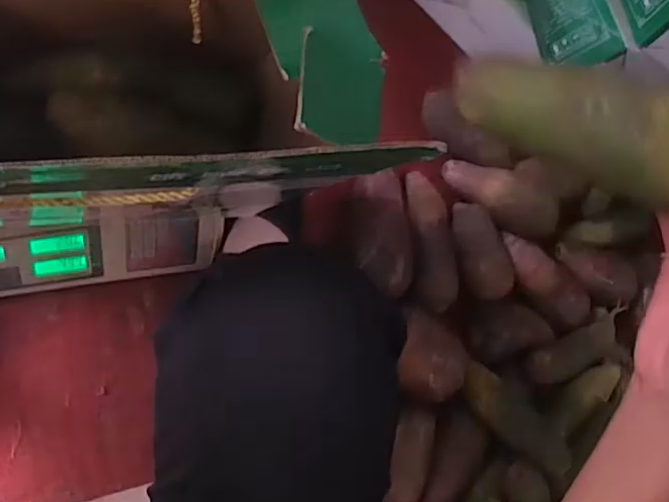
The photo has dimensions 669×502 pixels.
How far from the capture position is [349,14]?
0.374 metres

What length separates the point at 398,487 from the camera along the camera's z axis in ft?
2.404

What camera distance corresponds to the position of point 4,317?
1.989 feet

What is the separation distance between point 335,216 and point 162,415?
427mm

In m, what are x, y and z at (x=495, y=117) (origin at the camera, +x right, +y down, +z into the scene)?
(0.082, -0.066, 0.296)

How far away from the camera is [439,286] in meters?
0.748

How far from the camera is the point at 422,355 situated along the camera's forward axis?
718 mm

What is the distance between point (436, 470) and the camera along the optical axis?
748 mm

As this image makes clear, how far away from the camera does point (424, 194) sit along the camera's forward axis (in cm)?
76.2

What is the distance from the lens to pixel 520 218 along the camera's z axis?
79.9cm

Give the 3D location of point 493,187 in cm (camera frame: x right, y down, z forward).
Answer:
(21.1, -8.5, 79.1)

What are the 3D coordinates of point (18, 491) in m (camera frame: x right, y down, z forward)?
(-0.351, 0.276, 0.603)

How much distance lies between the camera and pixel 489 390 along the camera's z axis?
0.769 m
